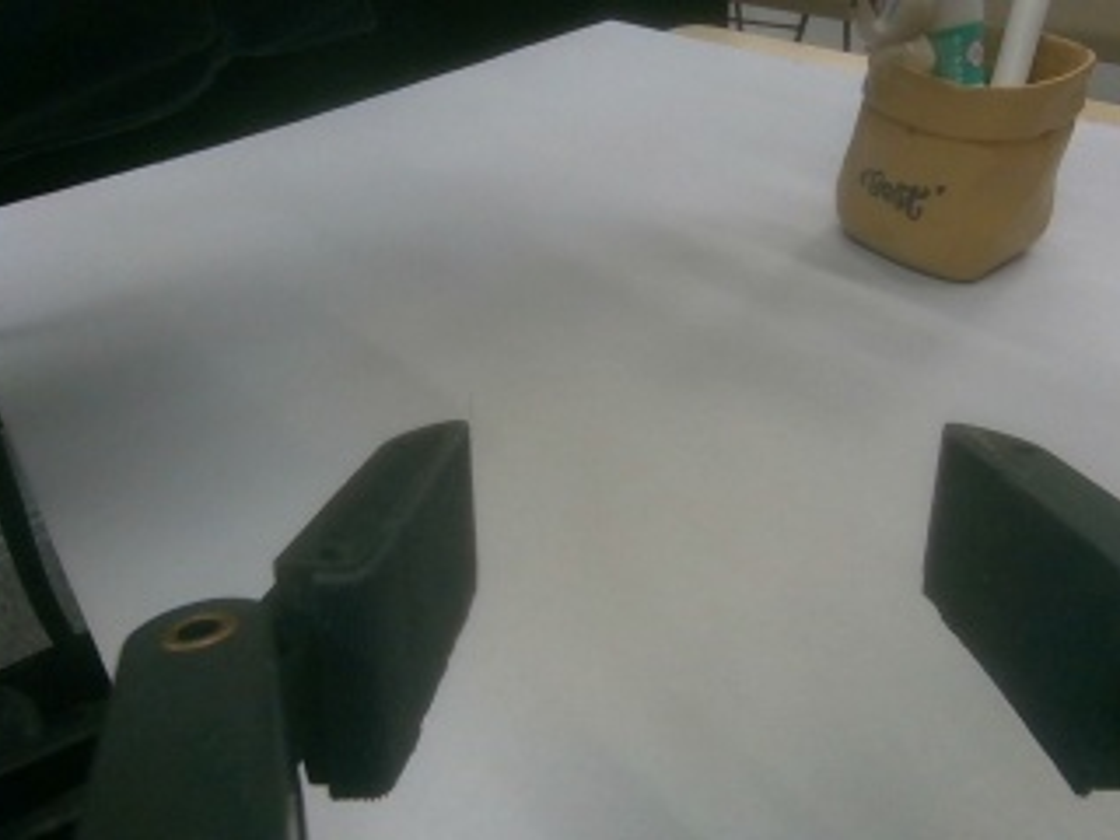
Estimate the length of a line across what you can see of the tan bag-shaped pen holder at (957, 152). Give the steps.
Actual size ≈ 7.5 cm
Edge pixels: (859, 118), (1055, 173)
Size in pixels = √((1055 − 859)² + (173 − 118)²) = 204 px
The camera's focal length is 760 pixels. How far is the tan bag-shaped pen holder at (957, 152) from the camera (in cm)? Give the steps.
Depth = focal length × actual size / size in pixels = 760 × 7.5 / 204 = 27.9 cm
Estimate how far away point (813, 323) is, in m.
0.292
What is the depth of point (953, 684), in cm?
17.9
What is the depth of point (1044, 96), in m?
0.257
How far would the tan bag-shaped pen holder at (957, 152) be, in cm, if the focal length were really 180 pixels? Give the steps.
Depth = focal length × actual size / size in pixels = 180 × 7.5 / 204 = 6.6 cm
